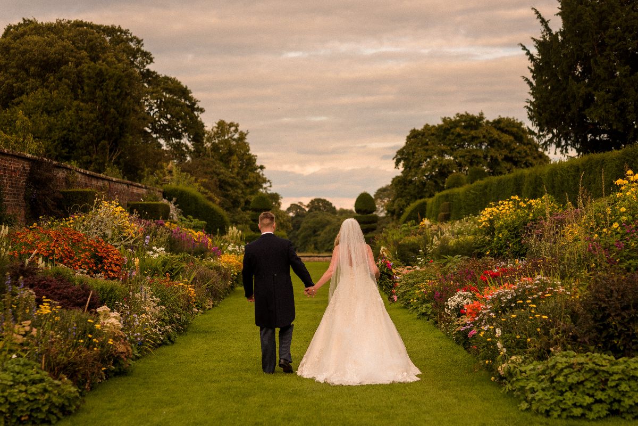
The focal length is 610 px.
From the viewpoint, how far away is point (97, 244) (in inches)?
392

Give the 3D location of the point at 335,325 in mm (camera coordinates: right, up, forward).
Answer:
(192, -1291, 6973)

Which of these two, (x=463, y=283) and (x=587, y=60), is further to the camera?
(x=587, y=60)

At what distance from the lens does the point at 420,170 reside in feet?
139

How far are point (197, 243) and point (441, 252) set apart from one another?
708cm

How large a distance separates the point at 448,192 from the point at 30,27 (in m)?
25.6

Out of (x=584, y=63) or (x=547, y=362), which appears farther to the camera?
(x=584, y=63)

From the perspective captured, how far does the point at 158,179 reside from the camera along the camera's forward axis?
30.7 meters

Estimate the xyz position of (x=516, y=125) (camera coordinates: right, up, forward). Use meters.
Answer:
(14.08, 6.23, 43.28)

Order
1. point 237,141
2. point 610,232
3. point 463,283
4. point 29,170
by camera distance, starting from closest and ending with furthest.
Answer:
1. point 610,232
2. point 463,283
3. point 29,170
4. point 237,141

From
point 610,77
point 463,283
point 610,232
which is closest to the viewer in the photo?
point 610,232

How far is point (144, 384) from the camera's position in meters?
6.54

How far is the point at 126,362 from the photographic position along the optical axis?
6922mm

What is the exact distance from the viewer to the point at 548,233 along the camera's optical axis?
9.76 metres

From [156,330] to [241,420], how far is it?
375 centimetres

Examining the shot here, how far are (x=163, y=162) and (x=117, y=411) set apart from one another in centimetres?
3559

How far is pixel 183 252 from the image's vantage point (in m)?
15.8

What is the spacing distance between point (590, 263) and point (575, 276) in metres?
0.37

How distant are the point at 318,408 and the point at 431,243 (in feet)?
38.1

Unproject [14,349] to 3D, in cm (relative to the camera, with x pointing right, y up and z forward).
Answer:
(-275, -123, 547)

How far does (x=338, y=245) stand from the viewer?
24.6 feet

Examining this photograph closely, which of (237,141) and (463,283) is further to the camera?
(237,141)

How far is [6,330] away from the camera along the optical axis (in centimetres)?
558
